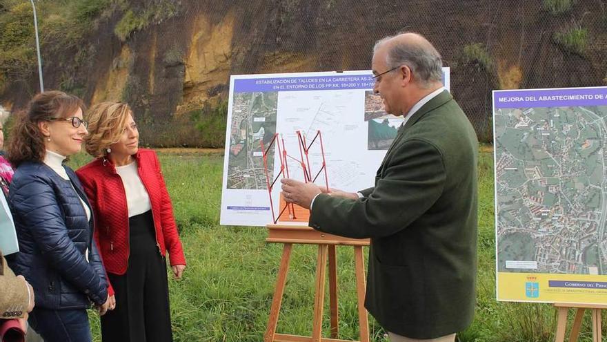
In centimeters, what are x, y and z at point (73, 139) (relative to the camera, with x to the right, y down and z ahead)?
(-102, -14, 253)

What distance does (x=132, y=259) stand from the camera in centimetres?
287

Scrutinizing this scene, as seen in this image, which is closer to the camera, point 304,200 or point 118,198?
point 304,200

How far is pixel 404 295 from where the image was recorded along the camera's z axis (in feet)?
6.95

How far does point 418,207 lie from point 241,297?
9.61 ft

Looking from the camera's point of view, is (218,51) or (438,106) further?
(218,51)

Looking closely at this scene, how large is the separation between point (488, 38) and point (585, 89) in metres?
8.93

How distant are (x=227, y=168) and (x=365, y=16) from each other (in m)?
9.78

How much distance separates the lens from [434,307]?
82.5 inches

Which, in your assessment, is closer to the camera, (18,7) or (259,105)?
(259,105)

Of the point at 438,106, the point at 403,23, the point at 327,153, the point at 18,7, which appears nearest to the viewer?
the point at 438,106

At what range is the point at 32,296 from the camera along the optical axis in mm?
2035

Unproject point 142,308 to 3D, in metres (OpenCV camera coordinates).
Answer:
(-0.82, 0.70, 2.91)

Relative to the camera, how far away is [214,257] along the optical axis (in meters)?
5.48

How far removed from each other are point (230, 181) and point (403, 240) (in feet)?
6.30

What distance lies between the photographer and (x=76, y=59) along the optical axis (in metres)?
19.0

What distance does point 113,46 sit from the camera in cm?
1772

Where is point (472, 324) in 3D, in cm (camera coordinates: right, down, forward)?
(114, 103, 385)

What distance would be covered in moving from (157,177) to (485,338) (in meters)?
2.35

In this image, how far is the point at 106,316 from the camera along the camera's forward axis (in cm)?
290

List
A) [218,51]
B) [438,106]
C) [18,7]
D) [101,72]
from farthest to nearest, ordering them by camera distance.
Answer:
1. [18,7]
2. [101,72]
3. [218,51]
4. [438,106]

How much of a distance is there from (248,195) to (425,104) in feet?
6.09

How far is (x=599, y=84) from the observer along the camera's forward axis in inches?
413
